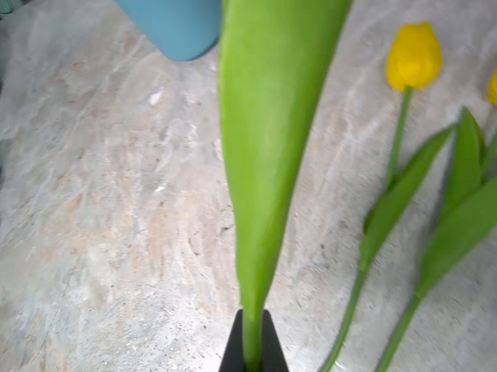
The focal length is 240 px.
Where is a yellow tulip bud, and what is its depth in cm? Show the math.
Pixel: (414, 60)
Opposite edges: (407, 24), (417, 88)
Span in the image = sqrt((417 - 407)^2 + (88 - 24)^2) = 65 px
True span ≈ 4.7 cm
Distance from the camera = focal length * true span / span in the image = 240 * 4.7 / 65 = 17.4 cm
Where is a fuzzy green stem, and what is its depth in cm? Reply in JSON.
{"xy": [326, 368], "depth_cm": 17.1}
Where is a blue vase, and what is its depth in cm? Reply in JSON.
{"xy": [173, 5], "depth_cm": 23.2}
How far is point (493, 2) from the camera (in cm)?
18.3
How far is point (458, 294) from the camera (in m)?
0.153
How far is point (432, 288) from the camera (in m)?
0.158
